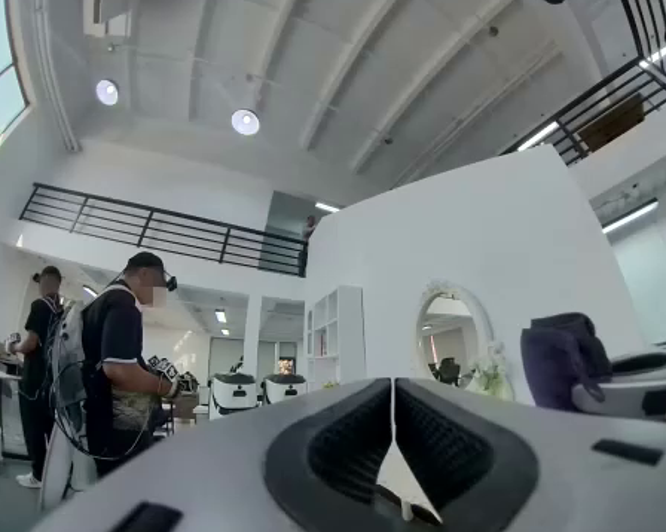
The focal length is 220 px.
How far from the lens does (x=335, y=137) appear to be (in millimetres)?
5016

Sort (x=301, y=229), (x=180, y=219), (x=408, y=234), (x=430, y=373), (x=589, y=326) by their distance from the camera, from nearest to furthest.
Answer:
(x=589, y=326), (x=430, y=373), (x=408, y=234), (x=180, y=219), (x=301, y=229)

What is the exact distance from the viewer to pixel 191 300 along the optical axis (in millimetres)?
4553

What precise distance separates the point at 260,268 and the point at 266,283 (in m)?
0.370

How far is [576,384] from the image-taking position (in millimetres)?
90

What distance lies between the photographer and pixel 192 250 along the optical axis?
395.7 centimetres

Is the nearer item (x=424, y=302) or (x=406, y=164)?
(x=424, y=302)

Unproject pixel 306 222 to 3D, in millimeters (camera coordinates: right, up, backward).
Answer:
(-632, 1036, -5360)

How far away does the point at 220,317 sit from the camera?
16.487 feet

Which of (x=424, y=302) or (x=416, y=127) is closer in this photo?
(x=424, y=302)

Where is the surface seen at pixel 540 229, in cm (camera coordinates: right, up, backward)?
(91.4, 17.0, -72.3)

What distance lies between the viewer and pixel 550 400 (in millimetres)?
106

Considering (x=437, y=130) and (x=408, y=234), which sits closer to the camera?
(x=408, y=234)

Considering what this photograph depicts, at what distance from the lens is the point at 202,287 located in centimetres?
367.4

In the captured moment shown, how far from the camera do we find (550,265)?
26.05 inches

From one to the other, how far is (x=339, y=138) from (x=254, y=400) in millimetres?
5436

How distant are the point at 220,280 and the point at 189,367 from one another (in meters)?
4.369

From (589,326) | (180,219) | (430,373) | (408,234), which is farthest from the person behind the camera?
(180,219)

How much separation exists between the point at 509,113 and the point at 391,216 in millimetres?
4764

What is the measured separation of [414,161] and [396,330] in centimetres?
513.3

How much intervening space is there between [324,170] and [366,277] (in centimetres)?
446.9

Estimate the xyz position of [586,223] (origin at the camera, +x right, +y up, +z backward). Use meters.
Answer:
(0.991, 0.177, -0.527)

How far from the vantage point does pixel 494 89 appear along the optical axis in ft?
10.383
